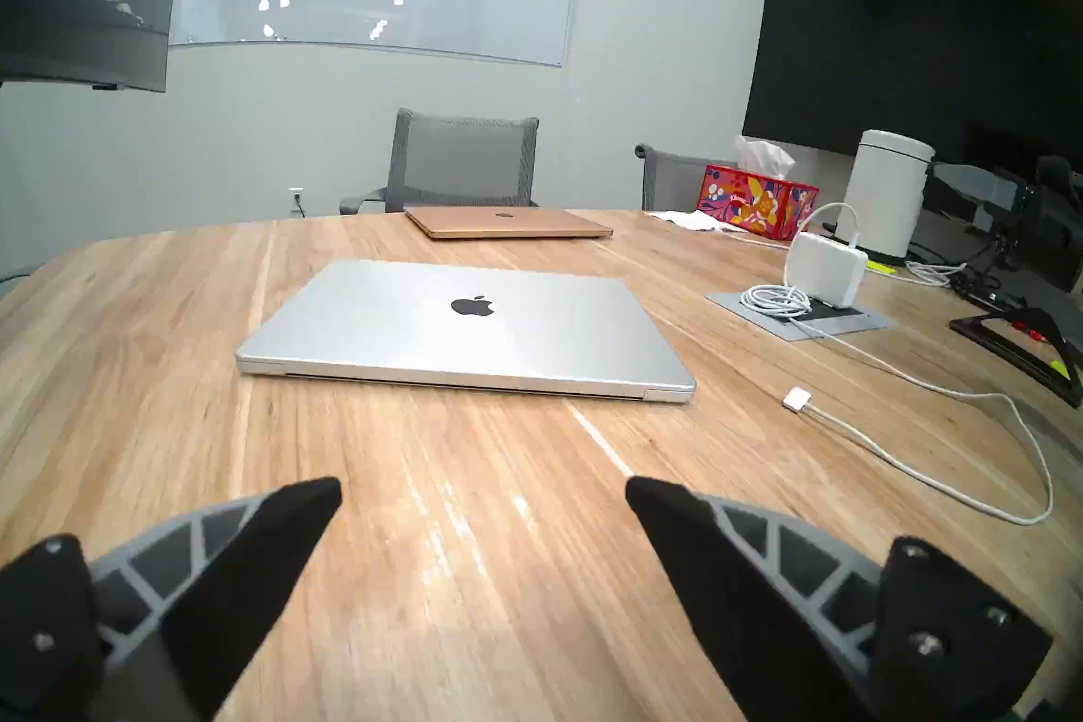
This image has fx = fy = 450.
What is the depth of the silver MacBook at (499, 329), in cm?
35.6
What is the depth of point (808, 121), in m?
1.093
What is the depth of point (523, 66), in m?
2.258
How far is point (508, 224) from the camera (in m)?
0.704
